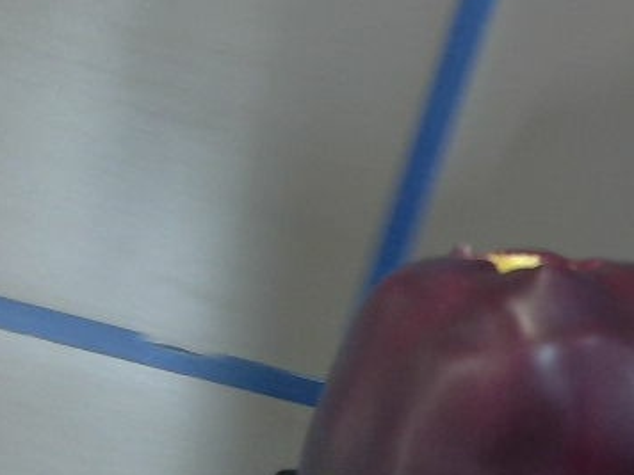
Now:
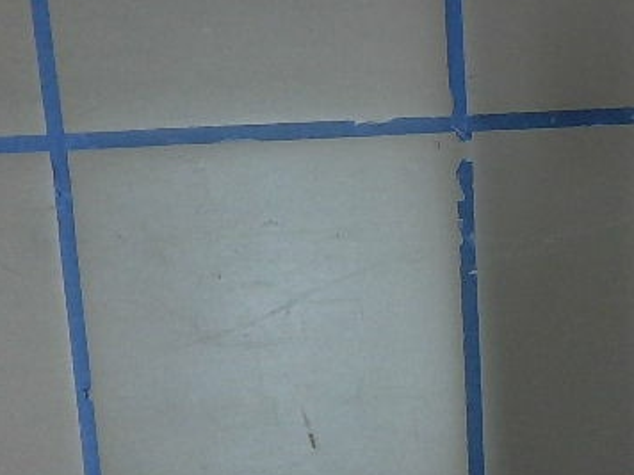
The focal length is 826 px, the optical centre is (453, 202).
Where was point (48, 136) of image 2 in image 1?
out of view
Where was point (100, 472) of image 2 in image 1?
out of view
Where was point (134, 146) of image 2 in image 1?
out of view
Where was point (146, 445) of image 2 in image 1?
out of view
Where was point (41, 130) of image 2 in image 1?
out of view
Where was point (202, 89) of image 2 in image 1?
out of view
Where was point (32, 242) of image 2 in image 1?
out of view
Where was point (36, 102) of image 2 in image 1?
out of view
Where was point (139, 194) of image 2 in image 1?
out of view
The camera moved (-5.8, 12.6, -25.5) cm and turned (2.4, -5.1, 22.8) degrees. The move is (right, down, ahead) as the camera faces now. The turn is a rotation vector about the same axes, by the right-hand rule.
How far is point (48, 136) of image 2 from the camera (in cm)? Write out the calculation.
Match in image 1: out of view, so can't triangulate
Depth: about 48.6 cm
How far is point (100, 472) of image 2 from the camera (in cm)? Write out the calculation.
Match in image 1: out of view, so can't triangulate
Depth: about 51.7 cm
